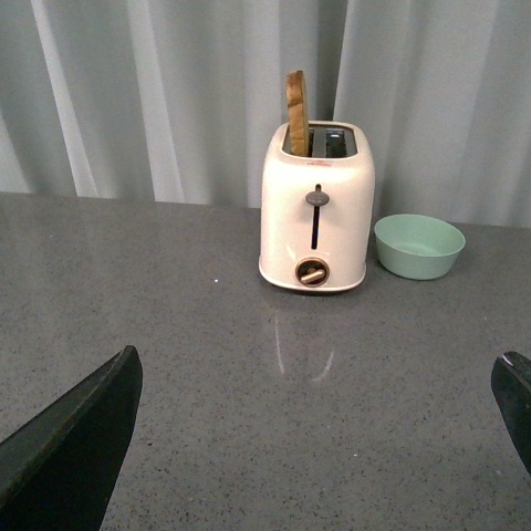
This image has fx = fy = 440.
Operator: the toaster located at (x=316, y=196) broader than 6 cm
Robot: yes
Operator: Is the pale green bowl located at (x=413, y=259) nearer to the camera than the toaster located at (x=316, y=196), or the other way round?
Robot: toaster
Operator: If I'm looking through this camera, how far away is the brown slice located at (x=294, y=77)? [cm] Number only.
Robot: 50.5
